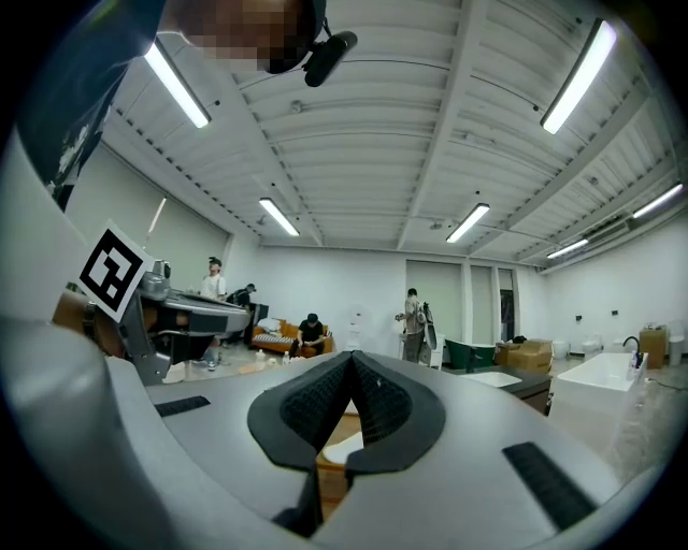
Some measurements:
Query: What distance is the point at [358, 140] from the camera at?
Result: Roughly 1.43 metres
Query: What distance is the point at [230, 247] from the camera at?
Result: Roughly 3.17 metres
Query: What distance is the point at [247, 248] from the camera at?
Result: Roughly 3.74 metres
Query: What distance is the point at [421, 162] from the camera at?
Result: Roughly 1.60 metres
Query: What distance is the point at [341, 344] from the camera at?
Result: Roughly 3.45 metres
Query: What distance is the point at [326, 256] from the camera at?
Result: Roughly 3.98 metres
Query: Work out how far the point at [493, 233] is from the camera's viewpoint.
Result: Roughly 2.56 metres
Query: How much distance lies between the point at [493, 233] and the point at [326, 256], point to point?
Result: Roughly 3.73 metres
